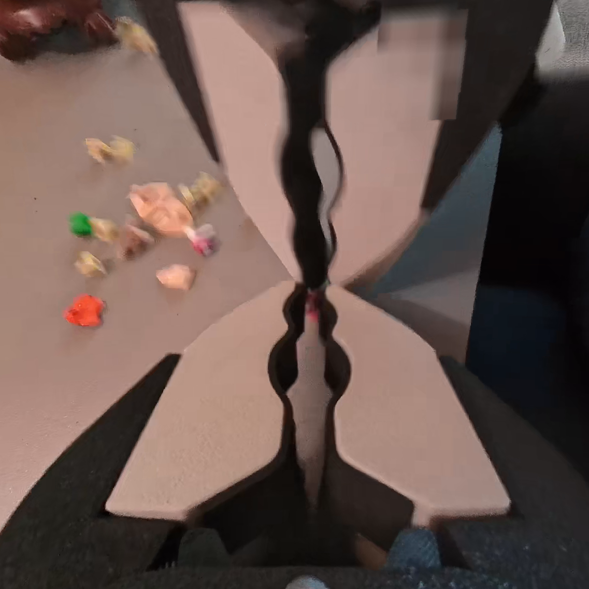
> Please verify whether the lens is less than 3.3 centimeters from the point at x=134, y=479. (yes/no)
No
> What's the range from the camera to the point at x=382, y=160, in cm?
Approximately 10.2 centimeters.
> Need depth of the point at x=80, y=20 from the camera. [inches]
About 9.2 inches from the camera.
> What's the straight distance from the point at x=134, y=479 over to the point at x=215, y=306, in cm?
Roughly 10.4 centimeters in a straight line.
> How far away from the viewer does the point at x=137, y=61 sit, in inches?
That's 9.3 inches.
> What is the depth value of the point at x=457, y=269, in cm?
It's roughly 15.4 centimeters from the lens.
